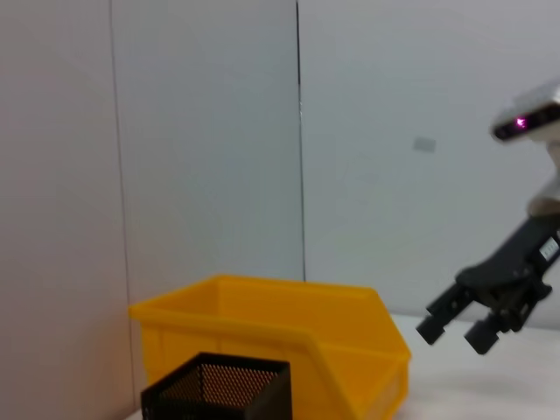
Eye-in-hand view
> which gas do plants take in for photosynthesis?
carbon dioxide
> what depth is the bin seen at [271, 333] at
In this image, the depth of the bin seen at [271, 333] is roughly 16.0 in.
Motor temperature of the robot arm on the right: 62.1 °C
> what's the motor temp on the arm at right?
62.1 °C
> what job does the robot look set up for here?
probably sorting items into containers
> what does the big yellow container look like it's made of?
plastic
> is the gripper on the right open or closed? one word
open
